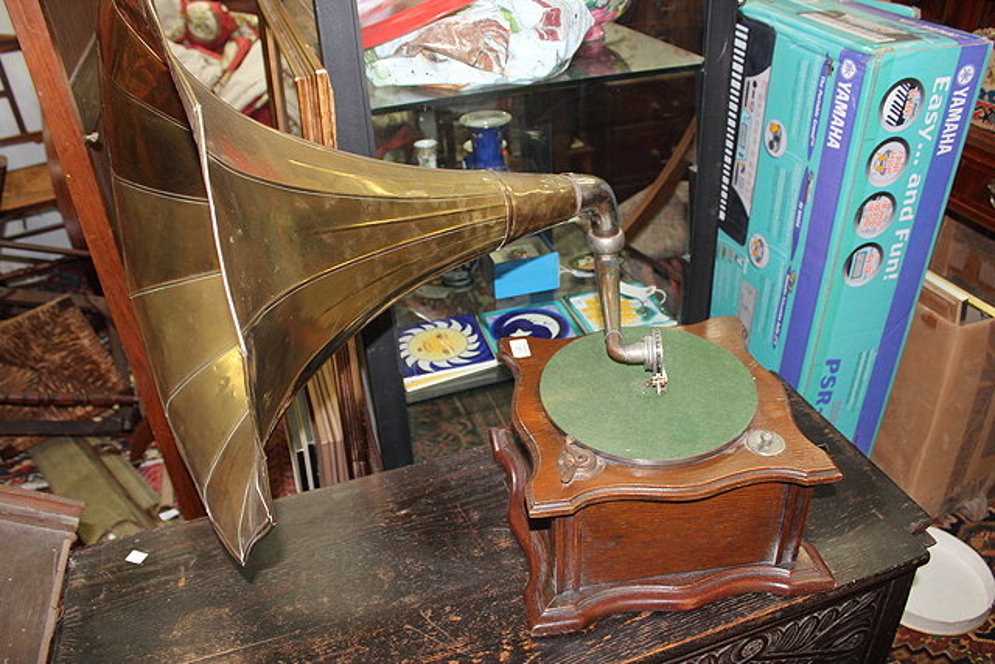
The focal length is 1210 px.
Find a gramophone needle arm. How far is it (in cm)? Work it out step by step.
Pixel: (611, 279)
Edge pixels: (585, 176), (658, 392)
Size in the image = √((658 − 585)² + (392 − 176)²) = 228 px
True size ≈ 26.2 cm
Depth = focal length × true size ÷ size in the image = 1210 × 26.2 ÷ 228 = 139.0 cm
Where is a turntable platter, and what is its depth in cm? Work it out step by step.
Pixel: (639, 408)
Edge pixels: (540, 392), (756, 405)
Size in the image = √((756 − 540)² + (405 − 392)²) = 216 px
True size ≈ 24.5 cm
Depth = focal length × true size ÷ size in the image = 1210 × 24.5 ÷ 216 = 137.2 cm
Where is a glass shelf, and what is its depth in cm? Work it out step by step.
Pixel: (582, 67)
Edge pixels: (370, 104), (697, 55)
Size in the image = √((697 − 370)² + (104 − 55)²) = 331 px
True size ≈ 45.6 cm
Depth = focal length × true size ÷ size in the image = 1210 × 45.6 ÷ 331 = 166.7 cm
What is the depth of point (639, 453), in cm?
130.0
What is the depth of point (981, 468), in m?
2.095
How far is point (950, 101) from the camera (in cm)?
156.0
